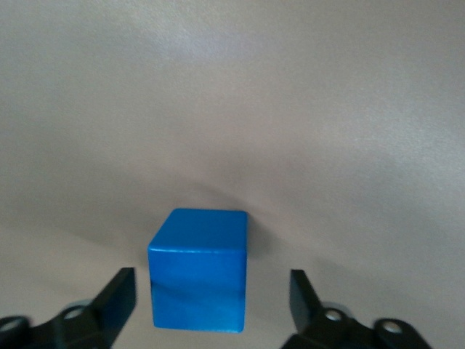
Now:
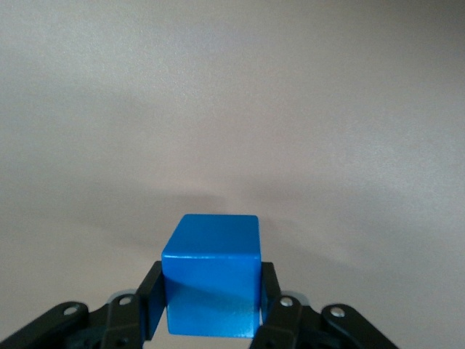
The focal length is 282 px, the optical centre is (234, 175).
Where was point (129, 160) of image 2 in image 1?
[105, 66]
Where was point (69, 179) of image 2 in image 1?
[21, 87]
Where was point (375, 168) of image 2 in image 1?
[446, 109]
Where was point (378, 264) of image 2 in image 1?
[423, 239]
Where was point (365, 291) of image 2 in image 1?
[399, 271]
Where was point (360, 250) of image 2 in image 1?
[402, 219]
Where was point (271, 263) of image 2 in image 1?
on the gripper
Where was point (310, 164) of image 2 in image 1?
[356, 95]
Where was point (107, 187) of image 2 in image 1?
[74, 102]
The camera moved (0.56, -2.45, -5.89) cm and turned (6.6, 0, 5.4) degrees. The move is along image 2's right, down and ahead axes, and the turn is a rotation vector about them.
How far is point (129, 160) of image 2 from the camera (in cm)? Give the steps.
In image 1: (105, 66)
Lens distortion: small
With the camera's turn undone = (105, 66) rotated by (-6.6, 0, -5.4) degrees = (102, 114)
Shift in y = 114 - 160 = -46 px
Pixels from centre = 114 - 175 = -61 px
Depth = (focal length * move down - pixels from centre * move ahead) / shift = (282 * (-2.45) - (-61) * (-5.89)) / (-46) = (-690.9 - 359.29) / (-46) = -1050.19 / (-46) = 22.8 cm
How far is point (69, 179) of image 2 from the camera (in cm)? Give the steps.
In image 1: (21, 87)
Lens distortion: small
With the camera's turn undone = (21, 87) rotated by (-6.6, 0, -5.4) degrees = (21, 141)
Shift in x = 21 - 69 = -48 px
Pixels from centre = 21 - 234 = -213 px
Depth = (focal length * move right - pixels from centre * move ahead) / shift = (282 * 0.56 - (-213) * (-5.89)) / (-48) = (157.92 - 1254.57) / (-48) = -1096.65 / (-48) = 22.8 cm
